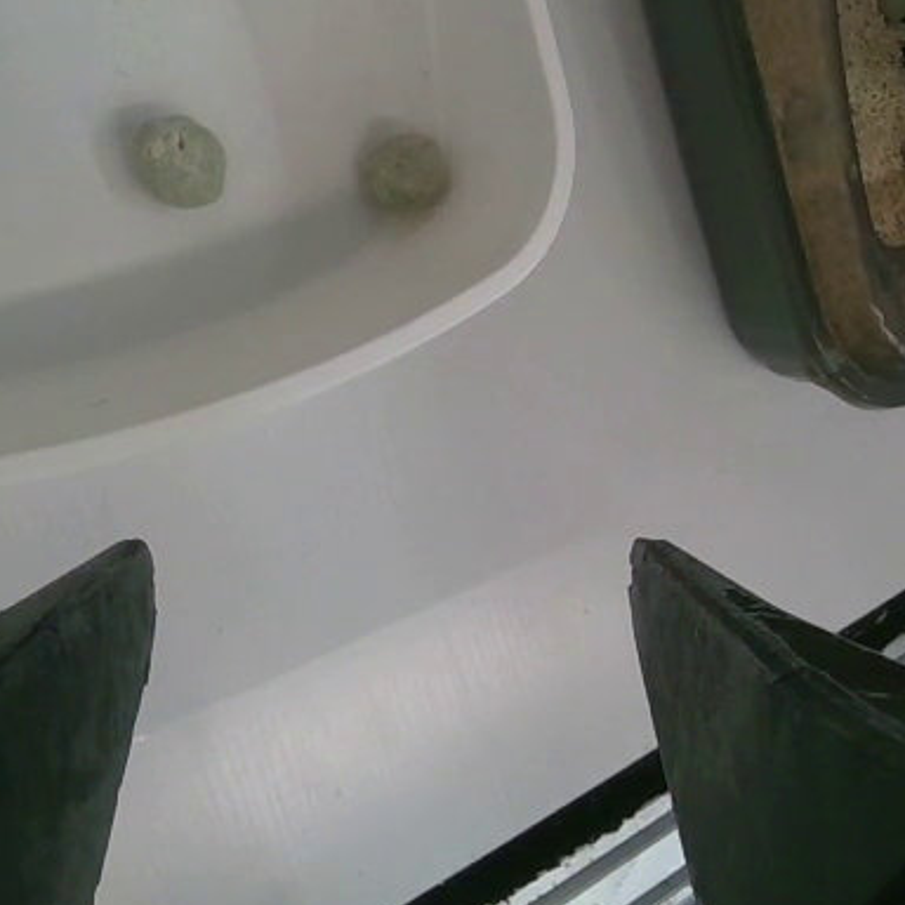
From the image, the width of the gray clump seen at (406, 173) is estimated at three centimetres.
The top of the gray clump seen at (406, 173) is two centimetres above the table.
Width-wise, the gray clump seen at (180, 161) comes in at three centimetres.
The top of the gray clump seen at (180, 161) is two centimetres above the table.
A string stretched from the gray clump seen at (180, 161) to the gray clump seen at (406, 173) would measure nine centimetres.
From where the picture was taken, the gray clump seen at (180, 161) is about thirty-one centimetres away.
